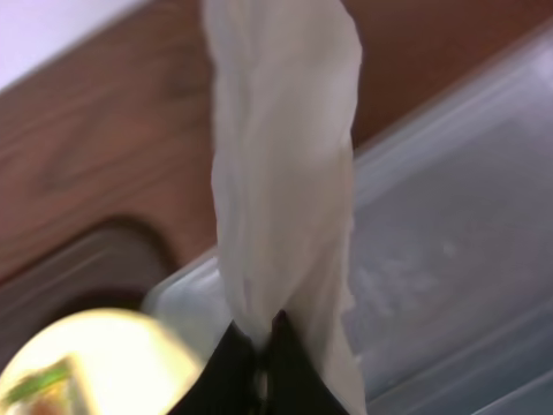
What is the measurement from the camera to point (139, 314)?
0.887ft

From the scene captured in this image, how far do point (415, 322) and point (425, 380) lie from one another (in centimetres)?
3.7

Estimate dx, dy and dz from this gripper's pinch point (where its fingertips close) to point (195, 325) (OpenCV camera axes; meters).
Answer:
(-0.052, 0.048, 0.164)

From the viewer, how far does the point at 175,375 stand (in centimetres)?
25.5

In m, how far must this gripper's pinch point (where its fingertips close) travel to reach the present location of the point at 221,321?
0.173

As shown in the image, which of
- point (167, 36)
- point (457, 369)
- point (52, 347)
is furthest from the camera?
point (167, 36)

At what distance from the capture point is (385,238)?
25.4 centimetres

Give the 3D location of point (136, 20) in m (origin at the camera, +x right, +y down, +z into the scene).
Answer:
(-0.119, -0.159, 0.308)

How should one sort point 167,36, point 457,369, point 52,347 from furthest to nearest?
point 167,36
point 52,347
point 457,369

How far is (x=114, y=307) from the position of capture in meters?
0.274

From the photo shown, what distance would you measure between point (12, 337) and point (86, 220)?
0.357ft

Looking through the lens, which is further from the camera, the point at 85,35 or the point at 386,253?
the point at 85,35

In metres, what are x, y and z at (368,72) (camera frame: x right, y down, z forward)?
(0.067, -0.099, 0.276)

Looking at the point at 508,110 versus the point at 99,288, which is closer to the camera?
the point at 508,110

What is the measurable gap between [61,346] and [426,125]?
0.312 m

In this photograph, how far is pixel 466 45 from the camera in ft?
0.885

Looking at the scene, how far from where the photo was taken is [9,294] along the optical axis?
0.929ft

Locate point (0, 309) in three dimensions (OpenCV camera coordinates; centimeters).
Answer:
(-22.0, 8.1, 28.4)

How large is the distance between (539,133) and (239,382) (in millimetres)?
274

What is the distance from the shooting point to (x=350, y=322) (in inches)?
9.80

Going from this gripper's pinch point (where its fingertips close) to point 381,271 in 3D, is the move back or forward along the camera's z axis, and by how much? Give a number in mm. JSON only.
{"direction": "forward", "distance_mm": 157}

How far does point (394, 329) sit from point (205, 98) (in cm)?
21.6

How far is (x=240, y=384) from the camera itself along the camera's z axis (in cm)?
6.2

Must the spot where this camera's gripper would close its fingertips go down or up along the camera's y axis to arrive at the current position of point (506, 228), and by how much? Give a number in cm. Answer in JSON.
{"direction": "up", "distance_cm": 2.1}

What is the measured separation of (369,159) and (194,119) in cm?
13.6

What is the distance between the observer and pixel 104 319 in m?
0.261

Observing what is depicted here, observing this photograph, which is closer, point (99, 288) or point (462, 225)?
point (462, 225)
